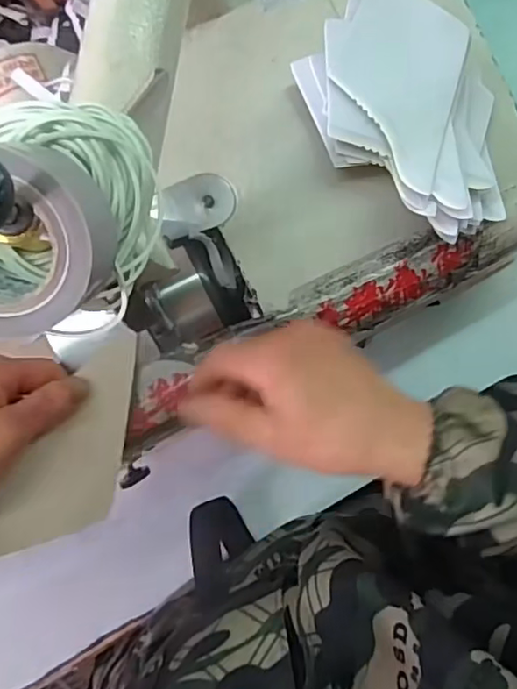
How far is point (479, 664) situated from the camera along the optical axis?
24.3 centimetres

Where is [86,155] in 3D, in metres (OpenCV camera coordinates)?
(-0.051, -0.060, 0.188)

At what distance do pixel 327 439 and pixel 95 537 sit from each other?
0.317 meters

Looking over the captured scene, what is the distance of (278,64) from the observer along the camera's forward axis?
36.5cm

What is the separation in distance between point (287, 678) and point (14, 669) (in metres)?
0.315

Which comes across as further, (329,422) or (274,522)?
(274,522)

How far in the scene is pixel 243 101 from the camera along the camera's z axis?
0.369 meters

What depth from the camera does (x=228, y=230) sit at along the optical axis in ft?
1.222

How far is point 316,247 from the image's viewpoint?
37.5cm

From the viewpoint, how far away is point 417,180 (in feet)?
1.056

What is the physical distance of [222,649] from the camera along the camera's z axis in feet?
1.116

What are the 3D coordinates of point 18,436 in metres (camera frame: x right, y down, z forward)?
(-0.113, 0.042, 0.321)

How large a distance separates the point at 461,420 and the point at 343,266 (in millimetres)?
128

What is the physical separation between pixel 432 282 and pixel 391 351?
0.452 feet

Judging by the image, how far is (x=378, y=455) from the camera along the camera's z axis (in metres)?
0.295

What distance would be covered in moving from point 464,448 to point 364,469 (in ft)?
0.170

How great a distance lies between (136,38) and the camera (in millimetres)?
250

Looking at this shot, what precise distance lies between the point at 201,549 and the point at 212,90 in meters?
0.332

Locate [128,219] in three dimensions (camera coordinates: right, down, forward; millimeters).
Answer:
(-40, -42, 197)
